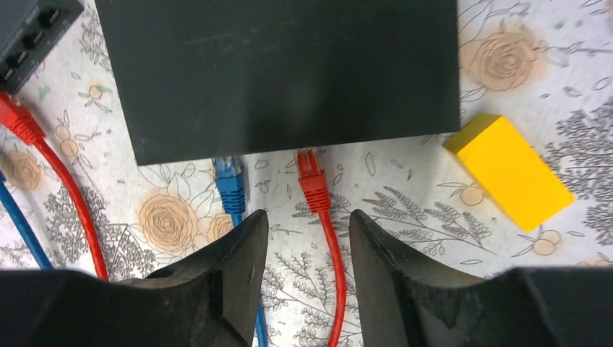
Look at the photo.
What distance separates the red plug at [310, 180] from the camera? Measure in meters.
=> Roughly 0.165 m.
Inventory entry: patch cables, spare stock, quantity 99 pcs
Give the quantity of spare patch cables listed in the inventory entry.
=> 99 pcs
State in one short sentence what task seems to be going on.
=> The gripper seems to be plugging in or unplugging a network cable.
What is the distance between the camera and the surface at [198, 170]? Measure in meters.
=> Roughly 0.185 m.
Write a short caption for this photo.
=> Gripper near network cables and a black panel
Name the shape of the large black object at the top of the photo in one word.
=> Rectangle
